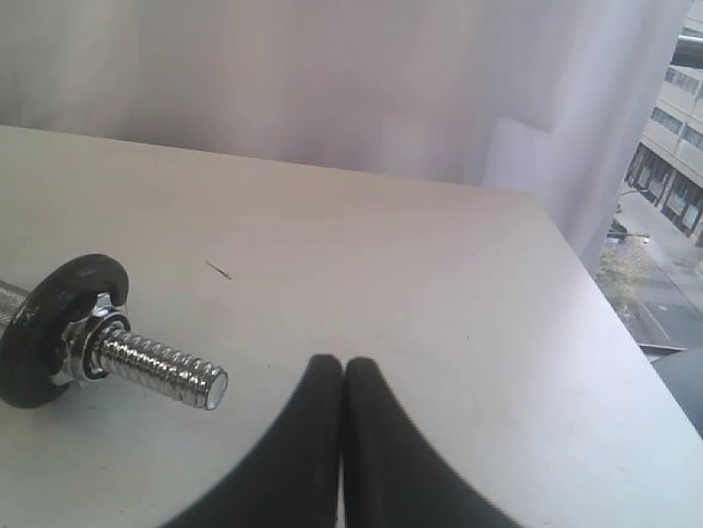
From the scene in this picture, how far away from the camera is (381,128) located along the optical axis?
731 mm

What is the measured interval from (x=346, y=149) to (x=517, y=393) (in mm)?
434

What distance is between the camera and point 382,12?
658 millimetres

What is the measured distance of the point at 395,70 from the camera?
69.1cm

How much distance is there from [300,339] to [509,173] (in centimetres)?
44.2

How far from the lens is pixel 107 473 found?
31.3 cm

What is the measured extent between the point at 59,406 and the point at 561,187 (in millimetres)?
630

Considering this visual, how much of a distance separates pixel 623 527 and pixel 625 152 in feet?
1.742

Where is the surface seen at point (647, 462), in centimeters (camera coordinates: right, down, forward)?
(17.4, 11.7, 35.9)

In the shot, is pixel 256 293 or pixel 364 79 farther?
pixel 364 79

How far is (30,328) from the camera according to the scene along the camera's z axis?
302 mm

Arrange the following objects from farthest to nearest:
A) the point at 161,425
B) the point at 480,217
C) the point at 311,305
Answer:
the point at 480,217, the point at 311,305, the point at 161,425

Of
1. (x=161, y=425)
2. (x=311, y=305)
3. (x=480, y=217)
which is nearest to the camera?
(x=161, y=425)

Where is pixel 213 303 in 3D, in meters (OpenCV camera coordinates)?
(-0.105, 0.030, 0.451)

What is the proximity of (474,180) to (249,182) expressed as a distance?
29.3cm

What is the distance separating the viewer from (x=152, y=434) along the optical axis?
338 millimetres

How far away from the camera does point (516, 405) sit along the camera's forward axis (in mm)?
390

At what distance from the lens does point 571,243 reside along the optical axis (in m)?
0.798

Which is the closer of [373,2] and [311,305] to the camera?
[311,305]

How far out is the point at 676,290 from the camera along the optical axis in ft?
6.606

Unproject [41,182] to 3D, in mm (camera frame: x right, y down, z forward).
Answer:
(-318, -84, 603)

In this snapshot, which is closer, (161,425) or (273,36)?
(161,425)

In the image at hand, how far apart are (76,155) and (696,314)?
1937 millimetres
